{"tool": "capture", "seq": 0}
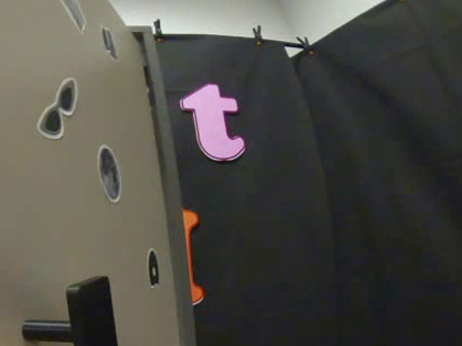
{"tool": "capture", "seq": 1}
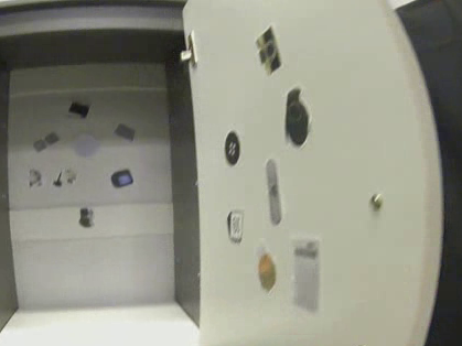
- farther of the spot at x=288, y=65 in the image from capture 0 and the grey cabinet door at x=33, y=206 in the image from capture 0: The spot at x=288, y=65 in the image from capture 0
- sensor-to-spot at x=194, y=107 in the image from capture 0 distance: 1142 millimetres
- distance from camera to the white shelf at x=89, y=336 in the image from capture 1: 486 millimetres
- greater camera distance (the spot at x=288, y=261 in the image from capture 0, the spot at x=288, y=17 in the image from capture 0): The spot at x=288, y=17 in the image from capture 0
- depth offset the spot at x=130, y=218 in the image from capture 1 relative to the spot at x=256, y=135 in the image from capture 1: 383 millimetres
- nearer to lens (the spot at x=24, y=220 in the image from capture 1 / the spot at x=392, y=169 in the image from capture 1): The spot at x=392, y=169 in the image from capture 1
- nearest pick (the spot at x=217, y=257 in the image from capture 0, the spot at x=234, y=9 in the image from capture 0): The spot at x=217, y=257 in the image from capture 0
